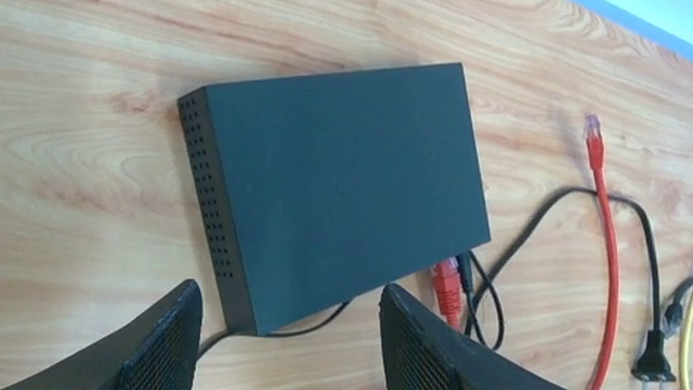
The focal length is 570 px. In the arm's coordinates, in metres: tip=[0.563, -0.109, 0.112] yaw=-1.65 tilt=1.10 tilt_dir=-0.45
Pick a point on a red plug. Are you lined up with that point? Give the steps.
Red plug: pixel (448, 288)
Going straight down, the gripper lands at: (152, 299)
Gap right in the image ~ 0.160 m
Gap up in the image ~ 0.007 m
Image right, in the arm's axes = (cos(yaw), sin(yaw)) = (cos(-1.65), sin(-1.65)) = (-0.079, -0.997)
Image up, in the arm's axes = (-sin(yaw), cos(yaw)) = (0.997, -0.079)
Move = gap right * image right + gap up * image up = 0.160 * (-0.079, -0.997) + 0.007 * (0.997, -0.079) = (-0.006, -0.160) m
Goal = tip + move = (0.563, -0.109) + (-0.006, -0.160) = (0.557, -0.269) m
Distance to move = sqrt((-0.006)**2 + (-0.160)**2) = 0.160 m
Lined up (within 0.02 m)? 0.160 >= 0.02, so no
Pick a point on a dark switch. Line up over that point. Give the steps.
Dark switch: pixel (335, 193)
Going straight down, the gripper lands at: (152, 299)
Gap right in the image ~ 0.072 m
Gap up in the image ~ 0.046 m
Image right, in the arm's axes = (cos(yaw), sin(yaw)) = (cos(-1.65), sin(-1.65)) = (-0.079, -0.997)
Image up, in the arm's axes = (-sin(yaw), cos(yaw)) = (0.997, -0.079)
Move = gap right * image right + gap up * image up = 0.072 * (-0.079, -0.997) + 0.046 * (0.997, -0.079) = (0.040, -0.075) m
Goal = tip + move = (0.563, -0.109) + (0.040, -0.075) = (0.603, -0.184) m
Distance to move = sqrt(0.040**2 + (-0.075)**2) = 0.085 m
Lined up to begin with (within 0.02 m)? 0.085 >= 0.02, so no
